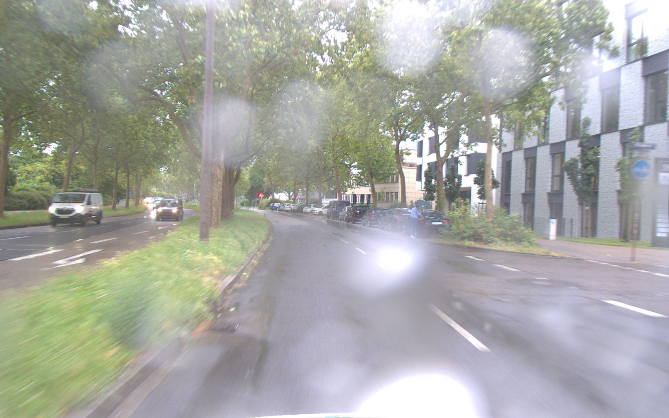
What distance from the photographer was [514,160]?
48095 mm

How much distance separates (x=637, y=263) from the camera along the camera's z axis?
55.2 ft

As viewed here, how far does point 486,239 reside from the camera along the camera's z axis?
2246cm

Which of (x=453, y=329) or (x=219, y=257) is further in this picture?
(x=219, y=257)

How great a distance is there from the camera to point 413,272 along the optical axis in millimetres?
13033

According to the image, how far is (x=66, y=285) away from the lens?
288 inches

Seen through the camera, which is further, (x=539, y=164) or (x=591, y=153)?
(x=539, y=164)

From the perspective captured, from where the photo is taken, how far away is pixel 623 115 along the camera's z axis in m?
34.4

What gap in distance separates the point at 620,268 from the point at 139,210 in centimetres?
6584

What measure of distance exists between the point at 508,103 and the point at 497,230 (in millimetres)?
9535

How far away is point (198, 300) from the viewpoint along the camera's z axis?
7364 mm

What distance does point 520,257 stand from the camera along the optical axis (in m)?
18.0

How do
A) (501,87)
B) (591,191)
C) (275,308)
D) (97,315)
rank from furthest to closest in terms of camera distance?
(591,191) → (501,87) → (275,308) → (97,315)

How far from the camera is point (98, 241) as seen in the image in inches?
796

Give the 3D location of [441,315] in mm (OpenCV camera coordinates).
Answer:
(1459, 1498, 8050)

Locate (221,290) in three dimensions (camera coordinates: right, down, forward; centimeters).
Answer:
(-176, 120, 835)

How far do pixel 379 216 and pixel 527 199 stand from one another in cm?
1324

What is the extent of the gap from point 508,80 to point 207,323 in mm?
23897

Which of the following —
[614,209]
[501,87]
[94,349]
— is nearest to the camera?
[94,349]

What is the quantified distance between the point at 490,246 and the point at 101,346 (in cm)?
1850

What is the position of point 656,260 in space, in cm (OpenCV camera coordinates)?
(1041, 171, 1850)

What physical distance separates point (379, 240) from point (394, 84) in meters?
10.8

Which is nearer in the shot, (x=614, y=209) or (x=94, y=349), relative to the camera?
(x=94, y=349)
